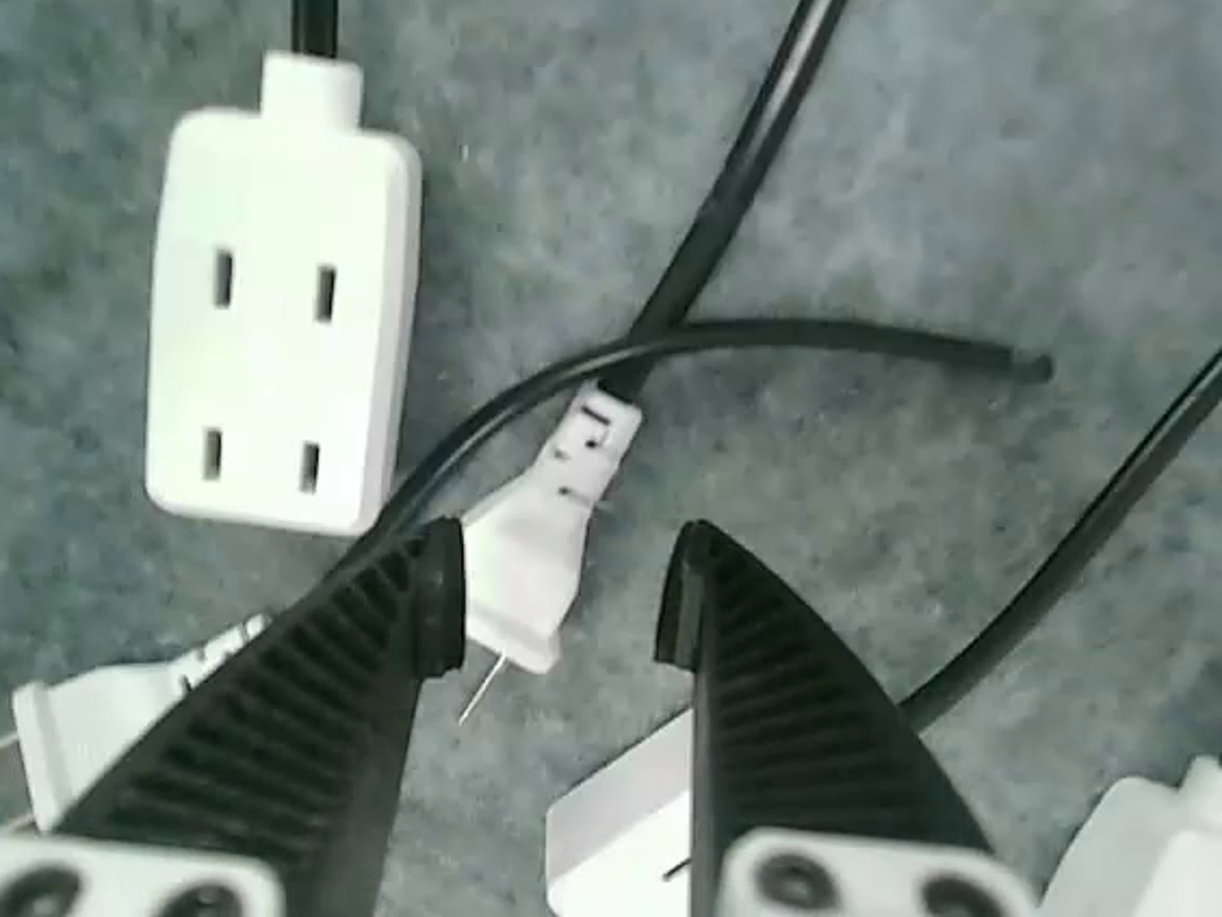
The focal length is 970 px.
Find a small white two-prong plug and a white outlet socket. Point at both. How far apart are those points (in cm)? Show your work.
Small white two-prong plug: at (540, 538), depth ≈ 13.6 cm
White outlet socket: at (280, 356), depth ≈ 12.0 cm
Difference across the image ≈ 4.0 cm
Depth difference = 13.6 - 12.0 = 1.6 cm
Straight-line distance = sqrt(difference across the image^2 + depth difference^2) = sqrt(4.0^2 + 1.6^2) = 4.3 cm
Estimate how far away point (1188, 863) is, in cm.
14.3
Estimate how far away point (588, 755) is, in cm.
15.6
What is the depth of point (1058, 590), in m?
0.143
